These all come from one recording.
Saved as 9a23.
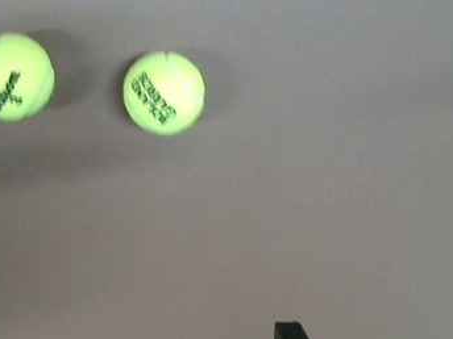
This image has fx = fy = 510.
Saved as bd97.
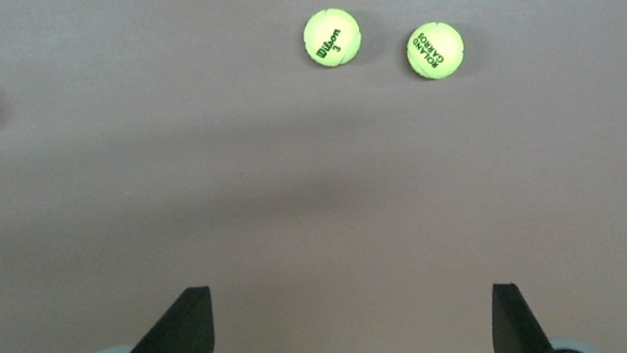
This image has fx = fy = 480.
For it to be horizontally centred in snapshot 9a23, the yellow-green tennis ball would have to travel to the right.
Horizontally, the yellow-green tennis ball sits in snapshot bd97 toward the right.
